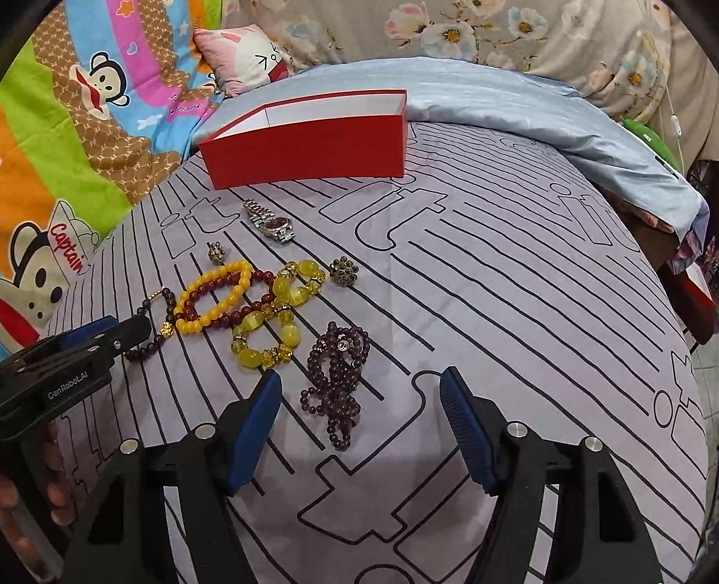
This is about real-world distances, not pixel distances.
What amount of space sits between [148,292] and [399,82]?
67.1 cm

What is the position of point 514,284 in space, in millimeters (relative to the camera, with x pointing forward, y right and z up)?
(164, 99, 5)

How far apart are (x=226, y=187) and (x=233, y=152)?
0.169 ft

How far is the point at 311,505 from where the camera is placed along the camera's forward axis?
3.77 inches

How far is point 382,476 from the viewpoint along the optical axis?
10.4 centimetres

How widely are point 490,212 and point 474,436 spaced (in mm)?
193

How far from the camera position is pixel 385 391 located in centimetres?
13.1

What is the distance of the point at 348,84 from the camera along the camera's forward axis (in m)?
0.557

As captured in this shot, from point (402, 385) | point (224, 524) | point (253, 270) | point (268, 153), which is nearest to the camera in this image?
point (224, 524)

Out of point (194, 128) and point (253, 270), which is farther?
point (194, 128)

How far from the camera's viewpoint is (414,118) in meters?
0.390

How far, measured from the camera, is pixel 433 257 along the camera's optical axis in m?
0.186

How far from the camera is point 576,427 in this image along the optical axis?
3.95 inches

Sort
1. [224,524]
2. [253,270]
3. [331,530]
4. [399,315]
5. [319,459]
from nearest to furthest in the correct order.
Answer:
[224,524], [331,530], [319,459], [399,315], [253,270]

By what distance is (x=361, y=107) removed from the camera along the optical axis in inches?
14.20

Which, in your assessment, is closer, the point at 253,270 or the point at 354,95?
the point at 253,270

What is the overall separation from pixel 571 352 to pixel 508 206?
14.4cm

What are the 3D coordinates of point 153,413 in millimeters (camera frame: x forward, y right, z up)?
(127, -124, -72)

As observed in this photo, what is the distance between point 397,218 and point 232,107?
0.661 m

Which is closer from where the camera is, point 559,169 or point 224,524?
point 224,524

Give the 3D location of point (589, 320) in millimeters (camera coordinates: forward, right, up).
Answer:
(137, 146, -17)

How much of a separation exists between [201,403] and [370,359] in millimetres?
98

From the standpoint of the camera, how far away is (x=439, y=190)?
0.243 meters
